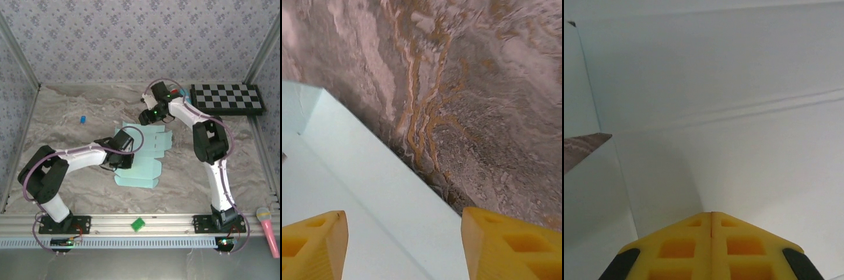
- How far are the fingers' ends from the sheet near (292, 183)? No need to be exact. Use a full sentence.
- From the end effector fingertips to the sheet near (292, 183) it is 4 inches.
